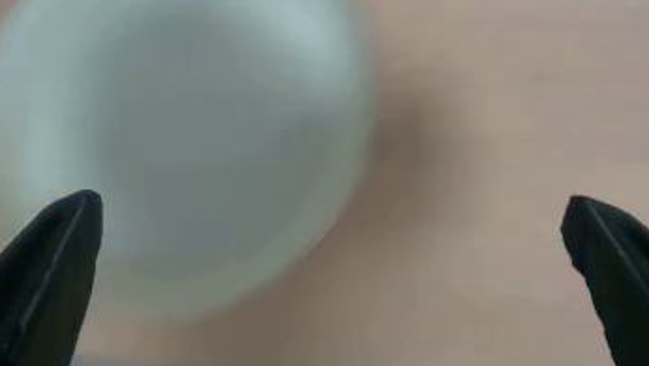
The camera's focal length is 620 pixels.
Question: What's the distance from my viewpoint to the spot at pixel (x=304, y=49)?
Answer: Looks like 23.1 centimeters.

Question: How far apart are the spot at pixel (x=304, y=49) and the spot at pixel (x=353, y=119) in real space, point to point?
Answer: Looks like 3.5 centimeters.

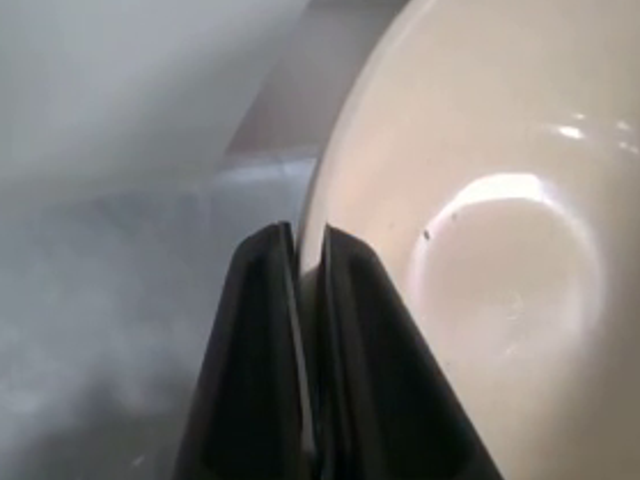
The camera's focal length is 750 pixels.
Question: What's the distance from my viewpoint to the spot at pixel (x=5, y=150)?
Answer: Looks like 55.3 centimeters.

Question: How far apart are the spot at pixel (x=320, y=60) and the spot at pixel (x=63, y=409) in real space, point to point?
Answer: Looks like 45.0 centimeters.

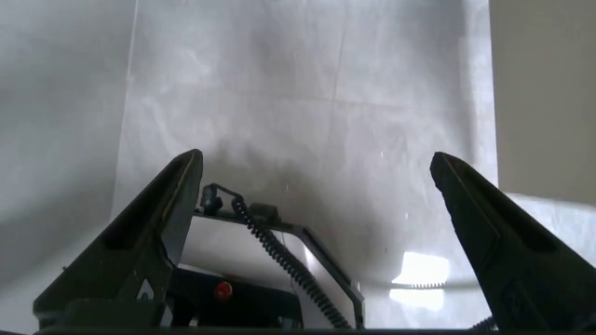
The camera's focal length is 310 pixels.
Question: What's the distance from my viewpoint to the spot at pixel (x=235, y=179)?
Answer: Looks like 75.6 centimeters.

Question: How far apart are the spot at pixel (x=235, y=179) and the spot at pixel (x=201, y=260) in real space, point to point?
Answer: Looks like 26.0 centimeters.

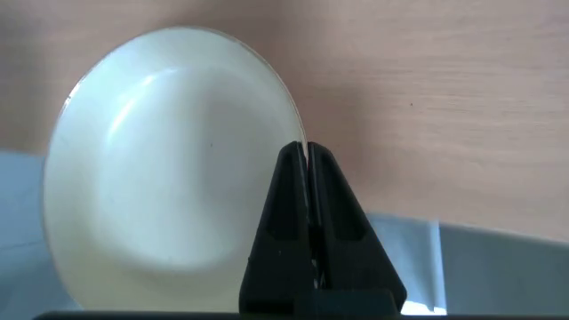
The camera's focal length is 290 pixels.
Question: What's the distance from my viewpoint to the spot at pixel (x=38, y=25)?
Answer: Looks like 26.7 centimeters.

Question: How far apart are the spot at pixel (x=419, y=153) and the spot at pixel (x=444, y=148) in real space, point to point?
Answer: Looks like 1.4 centimeters.

